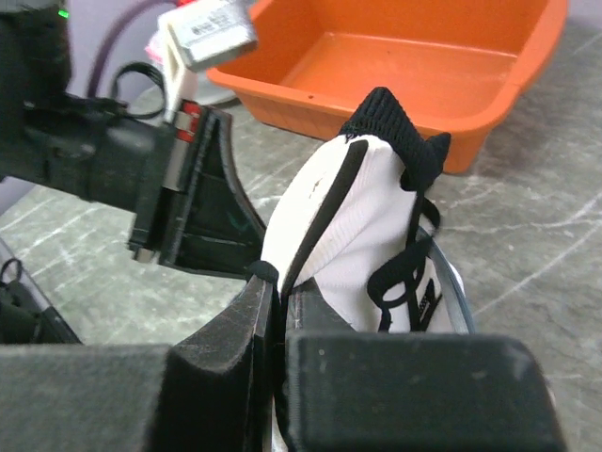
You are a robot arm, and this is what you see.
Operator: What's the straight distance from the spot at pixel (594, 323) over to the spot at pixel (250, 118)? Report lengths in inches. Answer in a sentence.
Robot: It's about 19.5 inches.
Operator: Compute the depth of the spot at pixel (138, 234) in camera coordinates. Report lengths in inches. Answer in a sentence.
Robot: That's 9.1 inches.
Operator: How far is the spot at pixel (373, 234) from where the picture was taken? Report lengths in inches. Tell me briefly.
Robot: About 5.6 inches.
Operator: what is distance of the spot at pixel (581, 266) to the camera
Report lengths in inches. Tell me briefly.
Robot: Around 14.4 inches.
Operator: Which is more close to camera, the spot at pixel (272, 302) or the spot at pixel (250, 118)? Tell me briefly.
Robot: The spot at pixel (272, 302), by the look of it.
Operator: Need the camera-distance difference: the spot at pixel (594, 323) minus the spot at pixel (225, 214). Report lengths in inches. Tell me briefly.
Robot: by 3.1 inches
